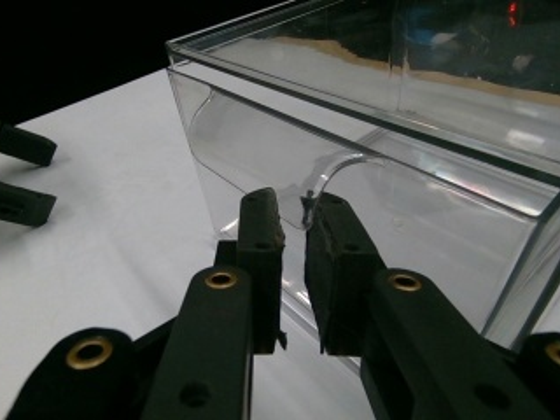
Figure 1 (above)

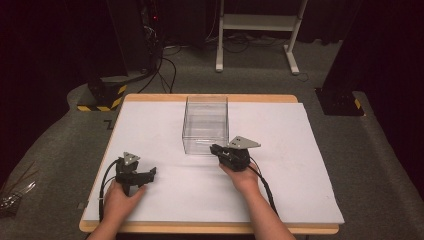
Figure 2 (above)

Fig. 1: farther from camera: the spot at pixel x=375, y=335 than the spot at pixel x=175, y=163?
nope
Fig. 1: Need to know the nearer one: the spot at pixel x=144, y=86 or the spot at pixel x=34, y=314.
spot at pixel x=34, y=314
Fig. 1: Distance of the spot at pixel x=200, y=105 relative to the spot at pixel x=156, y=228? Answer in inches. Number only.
4.2
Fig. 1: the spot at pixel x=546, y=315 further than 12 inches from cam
nope
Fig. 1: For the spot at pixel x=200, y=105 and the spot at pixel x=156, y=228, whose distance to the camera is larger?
spot at pixel x=156, y=228
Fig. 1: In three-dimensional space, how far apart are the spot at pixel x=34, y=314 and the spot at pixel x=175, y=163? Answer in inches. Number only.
5.9
